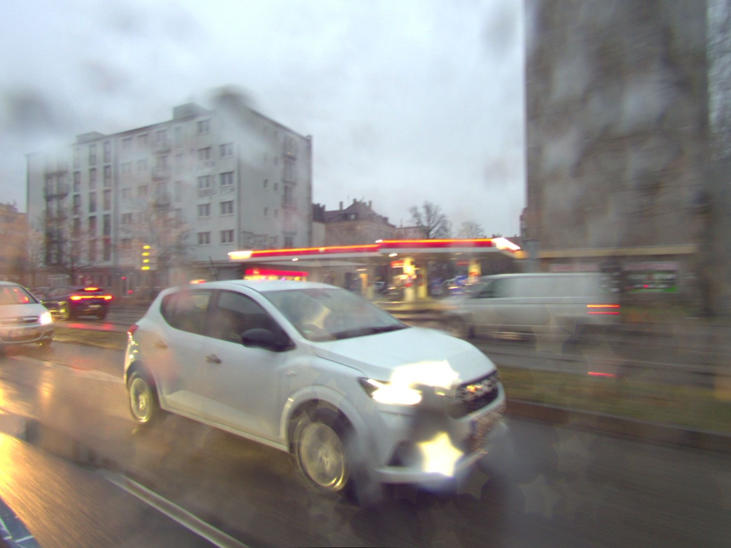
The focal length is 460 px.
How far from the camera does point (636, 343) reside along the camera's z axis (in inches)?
468

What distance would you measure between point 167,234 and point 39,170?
25460 mm

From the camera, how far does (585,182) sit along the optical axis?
125ft

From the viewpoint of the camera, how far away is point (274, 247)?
47946mm

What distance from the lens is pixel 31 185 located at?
190 ft

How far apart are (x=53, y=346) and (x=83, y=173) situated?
172 ft

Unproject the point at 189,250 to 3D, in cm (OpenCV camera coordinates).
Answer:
(-1804, -241, 4591)

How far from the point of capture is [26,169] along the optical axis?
58552 millimetres

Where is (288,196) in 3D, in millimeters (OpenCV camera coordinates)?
(-8621, -8397, 50606)

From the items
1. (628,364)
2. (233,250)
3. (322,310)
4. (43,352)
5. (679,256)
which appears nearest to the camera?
(322,310)

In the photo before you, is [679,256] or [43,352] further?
[679,256]

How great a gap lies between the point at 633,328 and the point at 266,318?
10731 millimetres

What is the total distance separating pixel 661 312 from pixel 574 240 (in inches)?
800

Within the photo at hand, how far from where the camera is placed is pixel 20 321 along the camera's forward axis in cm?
1029

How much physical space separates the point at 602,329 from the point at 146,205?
157ft

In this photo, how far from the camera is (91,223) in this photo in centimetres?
5325

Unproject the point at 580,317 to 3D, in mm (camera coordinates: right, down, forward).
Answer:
(5809, 1138, 12562)

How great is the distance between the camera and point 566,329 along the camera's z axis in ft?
41.7

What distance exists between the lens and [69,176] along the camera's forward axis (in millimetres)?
54782

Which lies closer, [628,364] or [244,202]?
[628,364]

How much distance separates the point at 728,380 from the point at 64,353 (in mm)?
22000

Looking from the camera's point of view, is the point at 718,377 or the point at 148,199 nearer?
the point at 718,377

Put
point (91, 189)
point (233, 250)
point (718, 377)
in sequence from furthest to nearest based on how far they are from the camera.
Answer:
point (91, 189)
point (233, 250)
point (718, 377)
